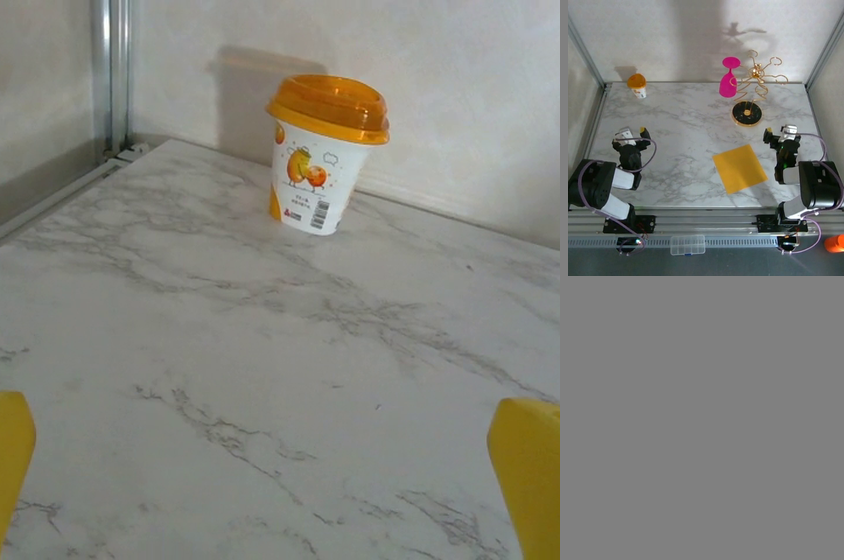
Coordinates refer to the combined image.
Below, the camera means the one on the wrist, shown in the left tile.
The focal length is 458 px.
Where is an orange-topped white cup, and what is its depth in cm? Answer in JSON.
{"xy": [327, 153], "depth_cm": 34.2}
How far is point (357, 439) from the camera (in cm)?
23.7
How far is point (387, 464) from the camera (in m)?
0.228
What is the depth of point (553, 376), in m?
0.301
